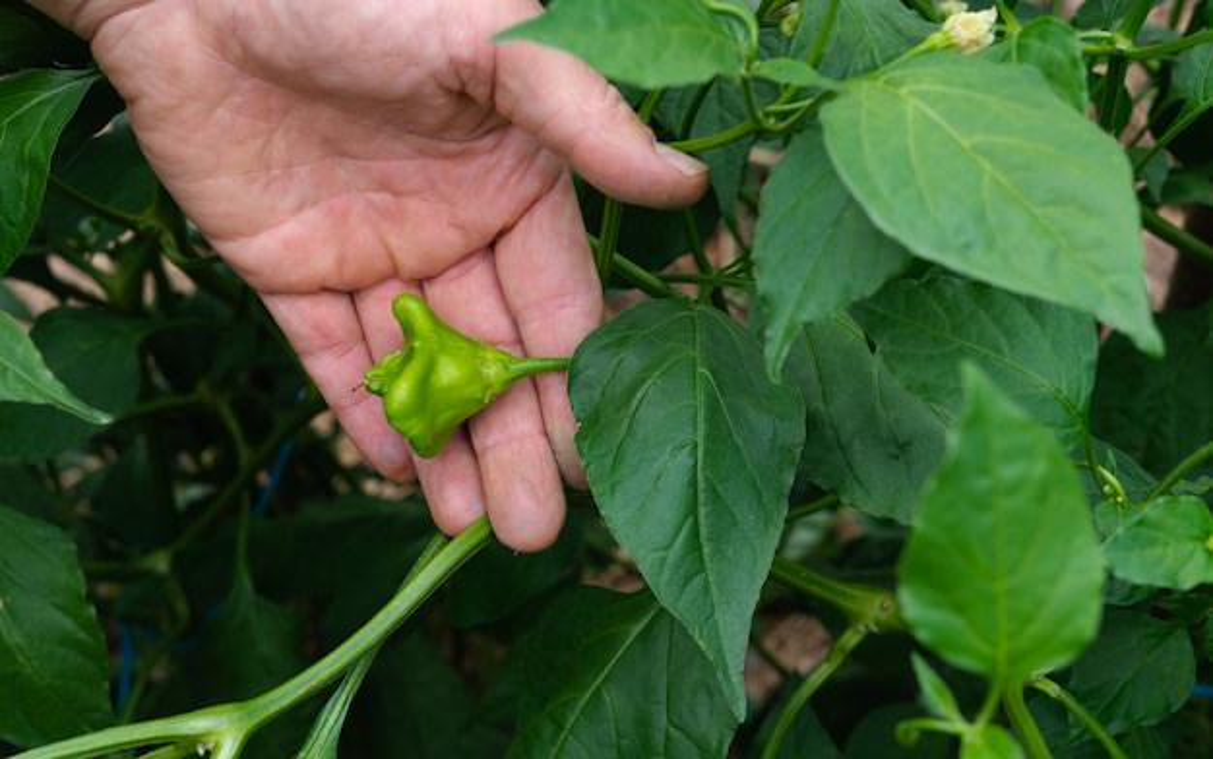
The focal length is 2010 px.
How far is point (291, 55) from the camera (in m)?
0.588
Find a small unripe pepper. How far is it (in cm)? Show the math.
Pixel: (440, 376)
Edge pixels: (367, 388), (566, 359)
Span in pixels = sqrt((566 - 367)^2 + (388 - 359)^2) = 201 px
Physical span: about 5.7 cm
Depth = focal length * physical span / span in pixels = 2010 * 5.7 / 201 = 57.0 cm
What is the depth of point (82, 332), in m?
0.747
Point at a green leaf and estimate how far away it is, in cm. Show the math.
Pixel: (690, 463)
Edge pixels: (652, 304), (741, 715)
Span in pixels = sqrt((741 - 652)^2 + (715 - 304)^2) = 421 px
Physical span: about 10.9 cm
Depth = focal length * physical span / span in pixels = 2010 * 10.9 / 421 = 52.0 cm
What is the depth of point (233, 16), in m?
0.595
